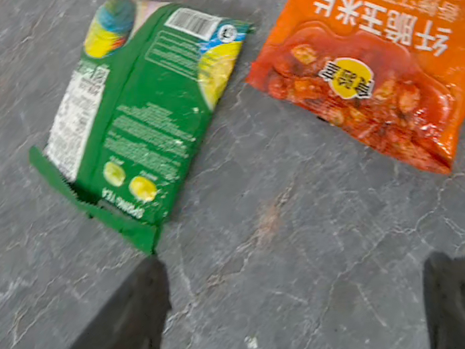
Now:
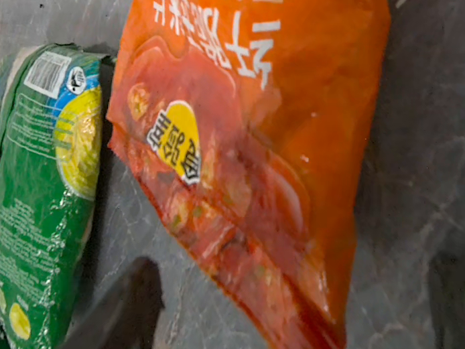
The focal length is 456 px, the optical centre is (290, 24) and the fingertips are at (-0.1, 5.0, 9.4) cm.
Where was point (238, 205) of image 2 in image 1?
[407, 106]
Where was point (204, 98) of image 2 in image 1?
[378, 57]
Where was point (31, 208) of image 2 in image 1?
[168, 111]
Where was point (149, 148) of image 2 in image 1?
[317, 80]
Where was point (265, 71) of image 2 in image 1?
[441, 48]
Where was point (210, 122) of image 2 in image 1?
[387, 68]
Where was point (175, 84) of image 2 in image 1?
[340, 49]
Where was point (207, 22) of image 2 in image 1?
[406, 21]
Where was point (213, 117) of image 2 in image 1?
[389, 66]
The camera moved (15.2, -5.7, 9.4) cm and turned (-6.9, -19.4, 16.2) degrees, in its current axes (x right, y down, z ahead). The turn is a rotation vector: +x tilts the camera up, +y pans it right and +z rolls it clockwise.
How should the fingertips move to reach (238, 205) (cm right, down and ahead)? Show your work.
Match in image 1: (407, 106)
Lens distortion: small
Corrected for the turn = (407, 106) rotated by (6.9, 19.4, -16.2) degrees = (605, -6)
Parallax in x = 605 - 238 = 367 px
Pixels from centre = 605 - 290 = 315 px
Depth = (focal length * move right - pixels from centre * move ahead) / parallax = (456 * 15.2 - 315 * 9.4) / 367 = (6931.2 - 2961) / 367 = 3970.2 / 367 = 10.8 cm
Right of the camera: about -1.2 cm
Down from the camera: about 4.0 cm
Offset = (right, down, depth) - fingertips = (-1.2, 4.0, 10.8) - (-0.1, 5.0, 9.4) = (-1.1, -1.0, 1.4) cm
Would the fingertips close on that exact spot? no
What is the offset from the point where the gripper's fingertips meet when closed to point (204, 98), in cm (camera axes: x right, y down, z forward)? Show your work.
Match in image 1: (378, 57)
Lens distortion: small
Corrected for the turn = (378, 57) rotated by (6.9, 19.4, -16.2) degrees = (554, -51)
Parallax in x = 554 - 204 = 350 px
Pixels from centre = 554 - 290 = 264 px
Depth = (focal length * move right - pixels from centre * move ahead) / parallax = (456 * 15.2 - 264 * 9.4) / 350 = (6931.2 - 2481.6) / 350 = 4449.6 / 350 = 12.7 cm
Right of the camera = (x - centre x) * depth / focal length = (204 - 290) * 12.7 / 456 = -2.4 cm
Down from the camera = (y - centre y) * depth / focal length = (98 - 24) * 12.7 / 456 = 2.1 cm
Offset = (right, down, depth) - fingertips = (-2.4, 2.1, 12.7) - (-0.1, 5.0, 9.4) = (-2.3, -2.9, 3.3) cm
Would the fingertips close on that exact spot? no
